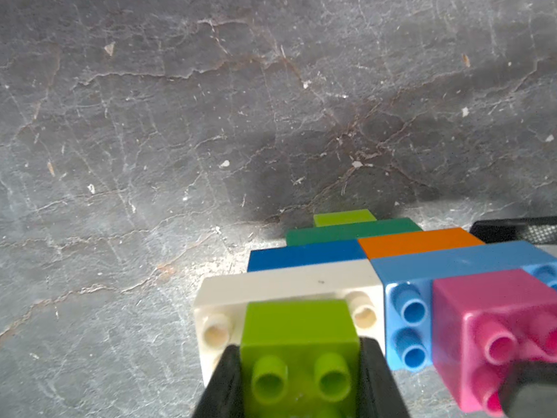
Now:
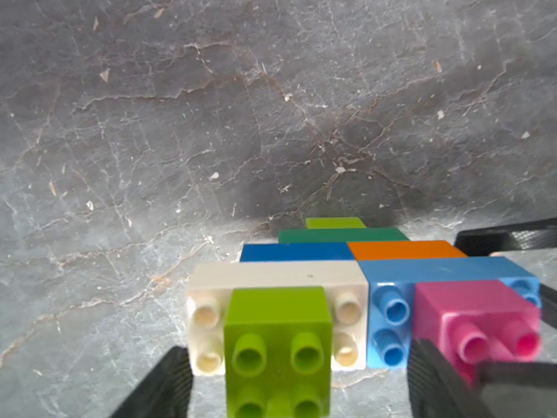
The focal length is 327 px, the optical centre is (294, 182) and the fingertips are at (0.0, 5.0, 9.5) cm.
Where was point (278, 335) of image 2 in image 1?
[299, 358]
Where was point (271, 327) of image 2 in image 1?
[291, 348]
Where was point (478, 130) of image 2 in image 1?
[502, 130]
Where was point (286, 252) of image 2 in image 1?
[297, 255]
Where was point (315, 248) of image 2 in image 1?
[327, 248]
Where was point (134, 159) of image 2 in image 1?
[139, 142]
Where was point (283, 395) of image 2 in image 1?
out of view
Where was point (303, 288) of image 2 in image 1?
[321, 301]
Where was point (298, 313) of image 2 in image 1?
[320, 331]
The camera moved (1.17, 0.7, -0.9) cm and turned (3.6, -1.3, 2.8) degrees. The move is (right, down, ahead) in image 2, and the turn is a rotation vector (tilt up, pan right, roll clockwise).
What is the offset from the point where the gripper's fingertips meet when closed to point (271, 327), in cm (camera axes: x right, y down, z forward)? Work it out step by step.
In image 1: (291, 348)
Lens distortion: small
Without the rotation = (291, 348) rotated by (-3.6, 1.3, -2.8) degrees = (307, 375)
Shift in y = 375 − 327 = 48 px
Pixels from centre = 375 − 182 = 193 px
Depth = (focal length × move down − pixels from centre × move ahead) / shift = (327 × 0.7 − 193 × (-0.9)) / 48 = (228.9 − (-173.7)) / 48 = 402.6 / 48 = 8.4 cm
Right of the camera ≈ -0.6 cm
Down from the camera ≈ 3.5 cm
From the fingertips = (right, down, depth) − fingertips = (-0.6, 3.5, 8.4) − (0.0, 5.0, 9.5) = (-0.6, -1.5, -1.1) cm
Between the fingers? no
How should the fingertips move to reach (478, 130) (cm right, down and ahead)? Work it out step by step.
In image 1: (502, 130)
Lens distortion: small
Without the rotation = (502, 130) rotated by (-3.6, 1.3, -2.8) degrees = (508, 140)
Shift in x = 508 − 478 = 30 px
Pixels from centre = 508 − 294 = 214 px
Depth = (focal length × move right − pixels from centre × move ahead) / shift = (327 × 1.17 − 214 × (-0.9)) / 30 = (382.59 − (-192.6)) / 30 = 575.19 / 30 = 19.2 cm
Right of the camera ≈ 10.8 cm
Down from the camera ≈ -2.8 cm
From the fingertips = (right, down, depth) − fingertips = (10.8, -2.8, 19.2) − (0.0, 5.0, 9.5) = (10.8, -7.8, 9.7) cm
Between the fingers? no
